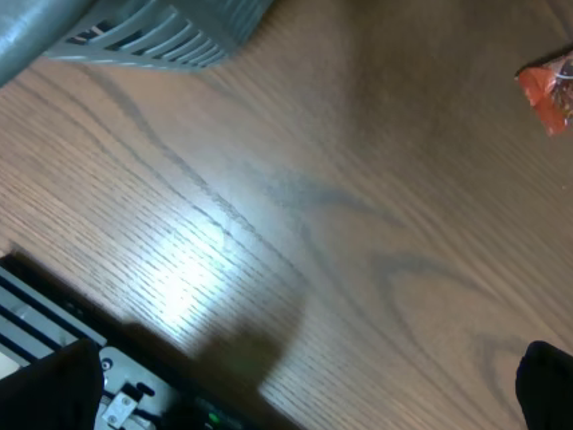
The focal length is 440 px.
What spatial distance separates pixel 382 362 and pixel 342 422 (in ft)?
0.21

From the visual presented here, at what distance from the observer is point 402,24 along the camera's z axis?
12.09 inches

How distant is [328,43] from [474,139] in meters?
0.13

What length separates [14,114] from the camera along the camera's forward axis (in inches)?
13.21

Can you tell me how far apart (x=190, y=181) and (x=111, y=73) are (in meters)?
0.10

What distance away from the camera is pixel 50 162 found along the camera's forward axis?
13.40 inches

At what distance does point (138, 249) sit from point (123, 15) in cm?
25.4

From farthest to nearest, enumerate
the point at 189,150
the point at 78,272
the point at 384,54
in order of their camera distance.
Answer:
the point at 78,272 > the point at 189,150 > the point at 384,54

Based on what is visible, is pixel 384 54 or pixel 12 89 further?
pixel 12 89

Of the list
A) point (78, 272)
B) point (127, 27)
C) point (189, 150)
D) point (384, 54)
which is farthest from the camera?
point (78, 272)

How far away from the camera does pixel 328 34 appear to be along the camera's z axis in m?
0.31

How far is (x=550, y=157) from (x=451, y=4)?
0.14 meters

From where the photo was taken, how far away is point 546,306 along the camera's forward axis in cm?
33.6

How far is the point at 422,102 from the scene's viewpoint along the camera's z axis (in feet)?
1.03

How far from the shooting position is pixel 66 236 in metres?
0.35

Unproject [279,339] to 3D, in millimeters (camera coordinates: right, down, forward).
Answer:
(-6, 101, 354)

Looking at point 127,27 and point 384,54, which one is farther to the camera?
point 384,54

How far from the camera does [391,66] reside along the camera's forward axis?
0.31 meters

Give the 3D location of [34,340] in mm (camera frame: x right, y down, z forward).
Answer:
(-196, 98, 346)

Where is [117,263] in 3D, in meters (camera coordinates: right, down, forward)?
(-0.134, 0.038, 0.351)

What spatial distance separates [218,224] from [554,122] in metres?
0.26

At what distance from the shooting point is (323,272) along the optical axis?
34.2 cm

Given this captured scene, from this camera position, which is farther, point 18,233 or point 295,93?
point 18,233
